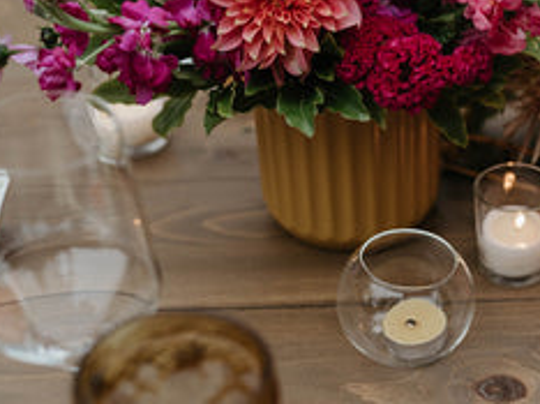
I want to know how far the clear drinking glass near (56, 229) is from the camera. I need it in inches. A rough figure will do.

It's about 36 in away.

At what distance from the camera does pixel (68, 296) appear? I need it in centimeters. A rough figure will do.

Estimated at 92 cm.

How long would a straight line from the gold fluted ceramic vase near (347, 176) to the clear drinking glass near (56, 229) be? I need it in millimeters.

Around 214 mm.

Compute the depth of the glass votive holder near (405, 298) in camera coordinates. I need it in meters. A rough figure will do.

It's 1.03 m away.

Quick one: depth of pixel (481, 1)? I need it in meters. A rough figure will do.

About 0.98 m from the camera.

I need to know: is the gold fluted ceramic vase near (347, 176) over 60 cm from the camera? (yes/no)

Yes.

